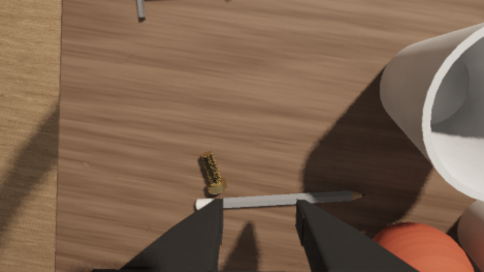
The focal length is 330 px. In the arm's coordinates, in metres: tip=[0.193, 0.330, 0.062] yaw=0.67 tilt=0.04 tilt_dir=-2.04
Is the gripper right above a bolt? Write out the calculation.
Bolt: at (214, 174)
Going straight down, the gripper lands at: (257, 170)
Error right in the picture ≈ -0.028 m
Error up in the picture ≈ 0.000 m
Picture right, in the arm's axes = (cos(yaw), sin(yaw)) = (cos(0.67), sin(0.67)) = (0.784, 0.621)
Picture up, in the arm's axes = (-sin(yaw), cos(yaw)) = (-0.621, 0.784)
Move = error right · picture right + error up · picture up = -0.028 · (0.784, 0.621) + 0.000 · (-0.621, 0.784) = (-0.022, -0.017) m
New position = tip + move = (0.193, 0.330) + (-0.022, -0.017) = (0.171, 0.313) m
Length of the move = √((-0.022)² + (-0.017)²) = 0.028 m
Lined up (within 0.02 m)? 0.028 ≥ 0.02, so no
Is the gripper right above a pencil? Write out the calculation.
Pencil: at (284, 199)
Going straight down, the gripper lands at: (257, 170)
Error right in the picture ≈ 0.018 m
Error up in the picture ≈ -0.016 m
Picture right, in the arm's axes = (cos(yaw), sin(yaw)) = (cos(0.67), sin(0.67)) = (0.784, 0.621)
Picture up, in the arm's axes = (-sin(yaw), cos(yaw)) = (-0.621, 0.784)
Move = error right · picture right + error up · picture up = 0.018 · (0.784, 0.621) + (-0.016) · (-0.621, 0.784) = (0.024, -0.001) m
New position = tip + move = (0.193, 0.330) + (0.024, -0.001) = (0.217, 0.329) m
Length of the move = √(0.024² + (-0.001)²) = 0.024 m
Lined up (within 0.02 m)? 0.024 ≥ 0.02, so no
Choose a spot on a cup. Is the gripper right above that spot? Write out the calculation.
Cup: at (464, 106)
Going straight down, the gripper lands at: (257, 170)
Error right in the picture ≈ 0.119 m
Error up in the picture ≈ 0.046 m
Picture right, in the arm's axes = (cos(yaw), sin(yaw)) = (cos(0.67), sin(0.67)) = (0.784, 0.621)
Picture up, in the arm's axes = (-sin(yaw), cos(yaw)) = (-0.621, 0.784)
Move = error right · picture right + error up · picture up = 0.119 · (0.784, 0.621) + 0.046 · (-0.621, 0.784) = (0.065, 0.110) m
New position = tip + move = (0.193, 0.330) + (0.065, 0.110) = (0.258, 0.440) m
Length of the move = √(0.065² + 0.110²) = 0.128 m
Lined up (within 0.02 m)? 0.128 ≥ 0.02, so no
